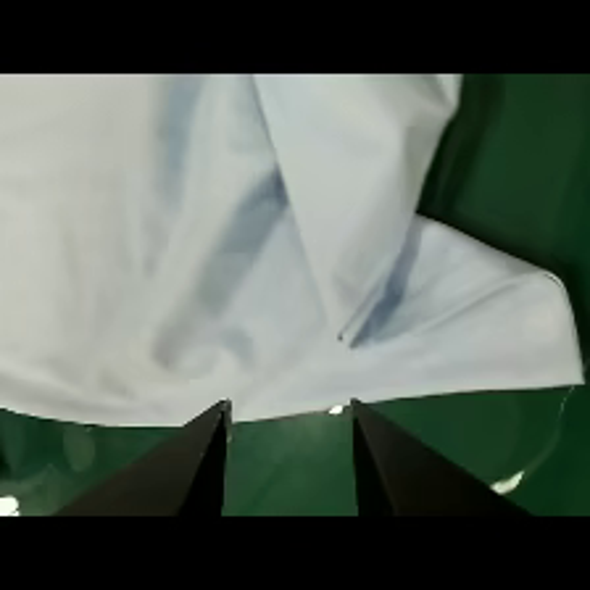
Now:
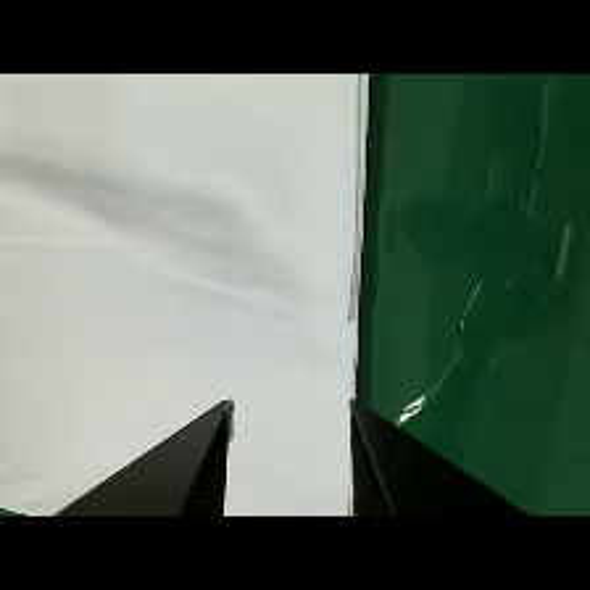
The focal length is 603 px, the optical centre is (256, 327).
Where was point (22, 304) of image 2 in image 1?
[177, 197]
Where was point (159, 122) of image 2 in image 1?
out of view
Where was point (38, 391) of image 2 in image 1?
[178, 297]
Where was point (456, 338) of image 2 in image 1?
out of view
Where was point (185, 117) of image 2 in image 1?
out of view
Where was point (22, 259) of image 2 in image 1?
[186, 145]
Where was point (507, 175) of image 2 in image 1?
out of view
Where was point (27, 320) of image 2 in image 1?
[180, 215]
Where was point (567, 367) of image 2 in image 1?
out of view
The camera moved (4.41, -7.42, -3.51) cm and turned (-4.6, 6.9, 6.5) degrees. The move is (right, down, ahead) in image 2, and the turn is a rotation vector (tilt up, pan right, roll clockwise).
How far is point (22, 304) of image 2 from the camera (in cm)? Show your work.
Same point in image 1: (177, 197)
Lens distortion: small
Corrected for the turn = (177, 197) rotated by (4.6, -6.9, -6.5) degrees = (81, 156)
Disparity in y = 156 - 304 = -148 px
Pixels from centre = 156 - 327 = -171 px
Depth = (focal length * move down - pixels from centre * move ahead) / disparity = (603 * (-7.42) - (-171) * (-3.51)) / (-148) = (-4474.26 - 600.21) / (-148) = -5074.47 / (-148) = 34.3 cm
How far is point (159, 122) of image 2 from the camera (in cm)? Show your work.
Same point in image 1: out of view, so can't triangulate
Depth ≈ 28.3 cm
